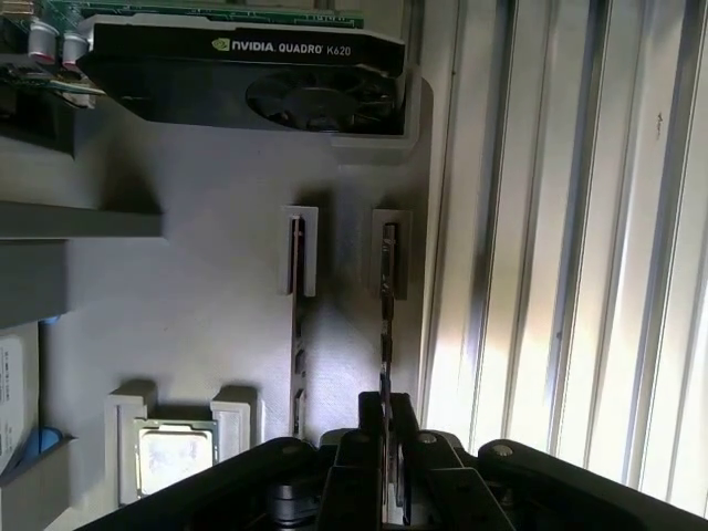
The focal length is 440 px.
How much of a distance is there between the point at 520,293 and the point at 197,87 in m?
0.152

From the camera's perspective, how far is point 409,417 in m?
0.139

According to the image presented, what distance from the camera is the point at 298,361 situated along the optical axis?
19.6 cm

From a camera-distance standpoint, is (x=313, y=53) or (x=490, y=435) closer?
(x=313, y=53)

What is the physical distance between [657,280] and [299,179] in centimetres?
16.5

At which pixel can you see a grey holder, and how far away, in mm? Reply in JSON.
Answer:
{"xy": [236, 423], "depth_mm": 188}

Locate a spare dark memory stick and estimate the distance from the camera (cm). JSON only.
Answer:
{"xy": [297, 333], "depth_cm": 18.3}

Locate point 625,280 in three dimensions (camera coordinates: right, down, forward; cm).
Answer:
(12.1, 0.5, 19.4)

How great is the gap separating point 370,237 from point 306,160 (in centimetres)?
4.2

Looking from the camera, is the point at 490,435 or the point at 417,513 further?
the point at 490,435

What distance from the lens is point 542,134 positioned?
188 millimetres

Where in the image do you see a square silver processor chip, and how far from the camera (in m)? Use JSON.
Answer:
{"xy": [173, 456], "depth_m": 0.189}

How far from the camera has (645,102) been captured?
0.609ft

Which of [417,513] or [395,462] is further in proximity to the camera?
[395,462]

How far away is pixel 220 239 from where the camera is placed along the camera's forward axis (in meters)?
0.191

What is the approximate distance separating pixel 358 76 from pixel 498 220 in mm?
100

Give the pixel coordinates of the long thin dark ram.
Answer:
(387,321)

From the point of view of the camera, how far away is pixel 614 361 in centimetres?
19.7

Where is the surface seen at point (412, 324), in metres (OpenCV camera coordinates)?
(0.025, 0.024, 0.194)

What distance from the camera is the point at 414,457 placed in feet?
0.353

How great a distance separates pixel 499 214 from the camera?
19.1 cm
